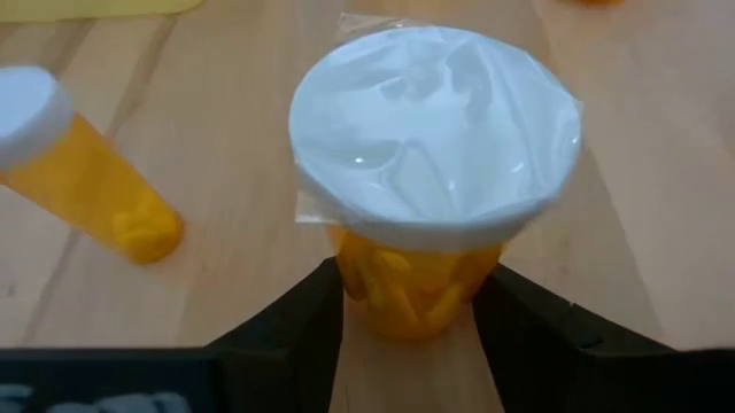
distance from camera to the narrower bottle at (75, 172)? About 8.9 centimetres.
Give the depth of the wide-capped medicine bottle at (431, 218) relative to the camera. About 4.7 centimetres.
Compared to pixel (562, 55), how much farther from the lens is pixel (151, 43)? About 2.7 centimetres.
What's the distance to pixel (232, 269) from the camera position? About 12.1 centimetres.
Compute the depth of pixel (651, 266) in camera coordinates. About 11.1 centimetres.
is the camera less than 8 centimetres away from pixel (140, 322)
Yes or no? No.
